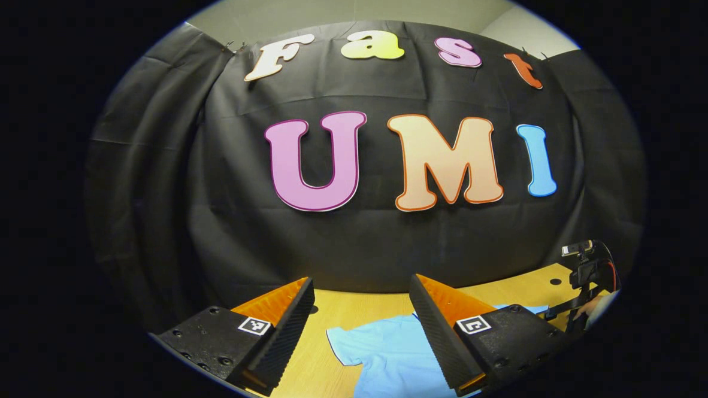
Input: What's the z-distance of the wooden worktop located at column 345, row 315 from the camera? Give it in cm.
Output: 42.6
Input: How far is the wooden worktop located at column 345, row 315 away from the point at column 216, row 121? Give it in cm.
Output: 90.8
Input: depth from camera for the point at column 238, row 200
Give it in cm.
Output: 55.4
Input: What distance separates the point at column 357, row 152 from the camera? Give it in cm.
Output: 48.6
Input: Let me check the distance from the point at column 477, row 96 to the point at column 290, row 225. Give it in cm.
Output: 75.9
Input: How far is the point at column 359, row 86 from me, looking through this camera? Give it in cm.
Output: 50.4
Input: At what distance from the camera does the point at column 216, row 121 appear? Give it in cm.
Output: 57.3
